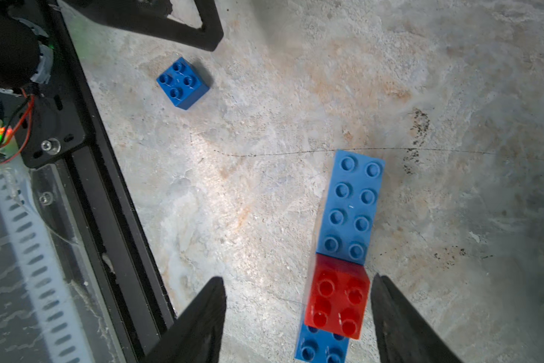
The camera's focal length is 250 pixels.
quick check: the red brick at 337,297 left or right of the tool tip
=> right
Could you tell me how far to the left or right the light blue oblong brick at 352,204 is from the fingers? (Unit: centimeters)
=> right 3.8
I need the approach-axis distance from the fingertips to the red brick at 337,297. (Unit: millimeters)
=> 29
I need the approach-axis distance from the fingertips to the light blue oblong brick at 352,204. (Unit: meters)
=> 0.066
